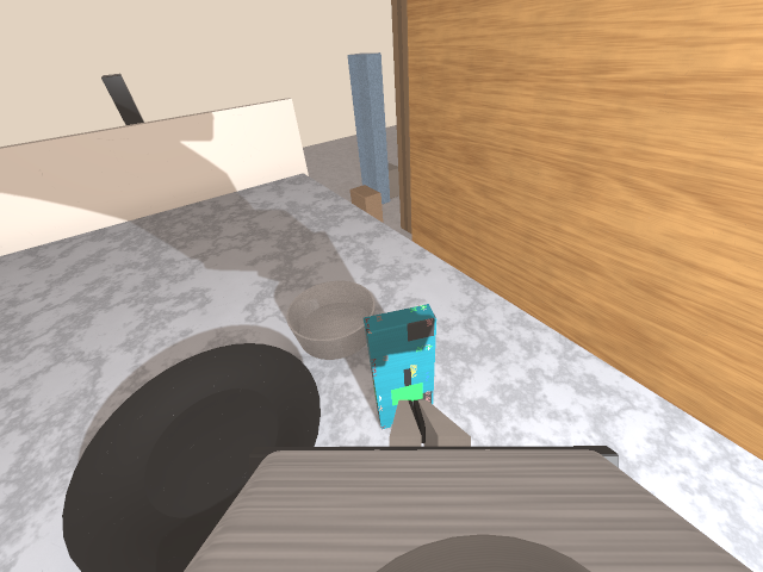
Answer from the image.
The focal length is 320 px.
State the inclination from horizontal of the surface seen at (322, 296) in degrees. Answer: 81
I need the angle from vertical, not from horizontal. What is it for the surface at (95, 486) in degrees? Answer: 59
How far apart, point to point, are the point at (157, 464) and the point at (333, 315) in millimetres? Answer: 202
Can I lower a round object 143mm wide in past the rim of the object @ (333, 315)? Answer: no
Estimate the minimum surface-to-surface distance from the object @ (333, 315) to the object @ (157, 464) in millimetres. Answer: 16
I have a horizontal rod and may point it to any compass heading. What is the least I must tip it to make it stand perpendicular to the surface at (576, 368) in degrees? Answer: 90
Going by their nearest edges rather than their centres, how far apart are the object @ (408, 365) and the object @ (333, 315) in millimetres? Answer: 67
